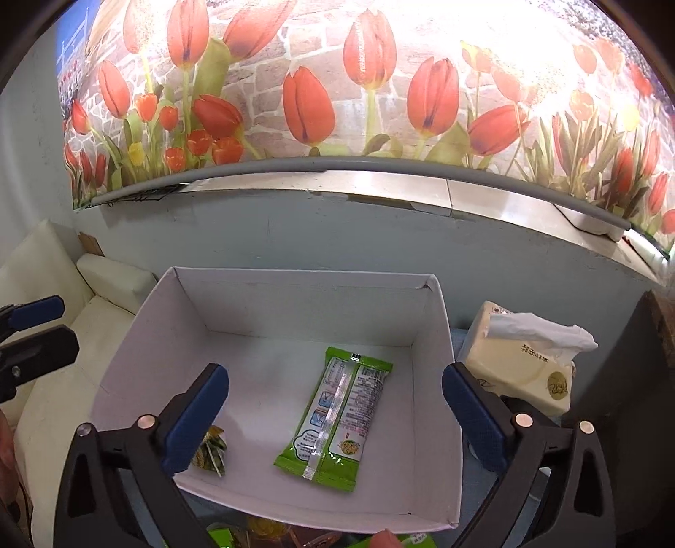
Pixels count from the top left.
### which is nearer, the point at x=250, y=324 or the point at x=319, y=469
point at x=319, y=469

### is the camera less than 410 mm away from the point at x=422, y=331
Yes

### What's nearer the camera in this picture, the point at x=473, y=424 or the point at x=450, y=299?
point at x=473, y=424

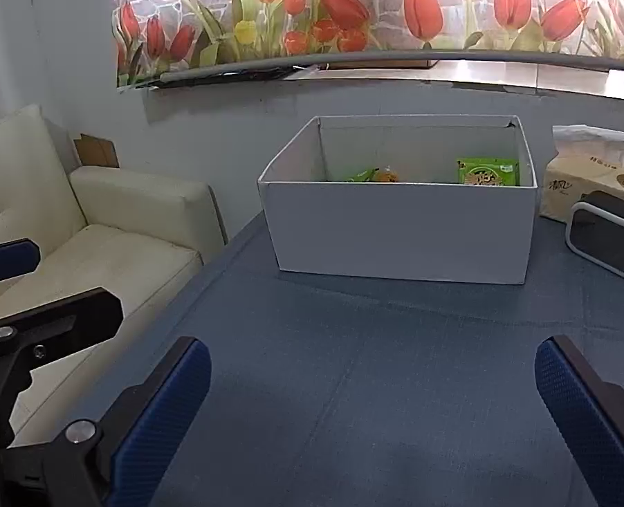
### which is nearer, the point at x=584, y=443 or the point at x=317, y=62
point at x=584, y=443

### is the camera less than 2000 mm away from the point at x=48, y=98
Yes

### What's nearer the camera in this picture, the point at x=292, y=416 or the point at x=154, y=238?
point at x=292, y=416

